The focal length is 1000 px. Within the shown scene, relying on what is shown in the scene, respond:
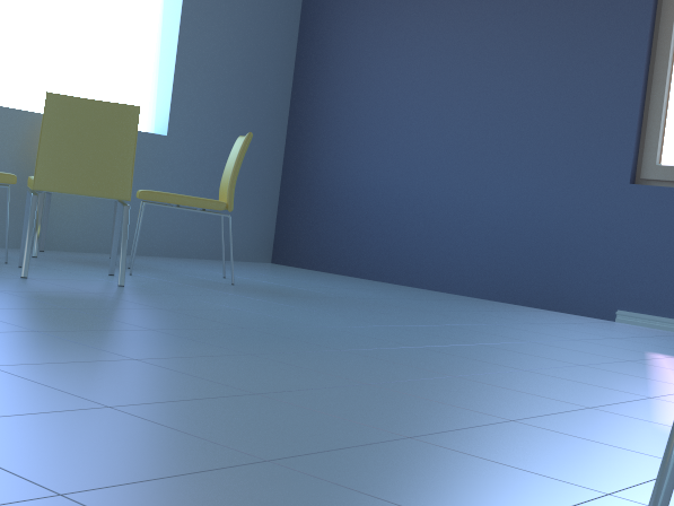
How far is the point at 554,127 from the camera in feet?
17.5

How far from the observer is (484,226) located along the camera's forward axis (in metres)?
5.61

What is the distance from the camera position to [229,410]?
6.05ft

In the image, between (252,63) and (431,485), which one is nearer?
(431,485)

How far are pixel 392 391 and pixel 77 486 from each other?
105 centimetres

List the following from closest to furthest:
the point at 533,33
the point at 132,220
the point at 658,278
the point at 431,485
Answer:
the point at 431,485 < the point at 658,278 < the point at 533,33 < the point at 132,220

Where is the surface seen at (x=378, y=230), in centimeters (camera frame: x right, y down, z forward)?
(26, -13, 611)

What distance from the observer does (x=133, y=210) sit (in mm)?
5822

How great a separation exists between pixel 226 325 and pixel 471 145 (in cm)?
296

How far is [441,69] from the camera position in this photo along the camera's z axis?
5.86 meters

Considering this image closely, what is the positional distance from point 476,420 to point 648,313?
10.5 ft

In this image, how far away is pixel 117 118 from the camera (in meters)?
3.87

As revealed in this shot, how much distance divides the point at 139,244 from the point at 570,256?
2462mm

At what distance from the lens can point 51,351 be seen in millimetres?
2265

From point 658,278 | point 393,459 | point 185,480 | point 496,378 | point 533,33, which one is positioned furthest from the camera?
point 533,33

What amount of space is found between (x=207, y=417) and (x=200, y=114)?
4.52 meters

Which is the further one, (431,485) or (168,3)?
(168,3)

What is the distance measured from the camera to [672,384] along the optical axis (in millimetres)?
2880

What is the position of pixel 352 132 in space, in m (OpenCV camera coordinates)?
(0.10, -0.75, 6.29)

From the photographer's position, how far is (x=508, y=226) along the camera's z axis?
551 cm

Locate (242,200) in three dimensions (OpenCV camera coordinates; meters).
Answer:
(-0.60, -0.34, 6.44)

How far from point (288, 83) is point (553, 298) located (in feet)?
7.91

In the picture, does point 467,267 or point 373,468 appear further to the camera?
point 467,267
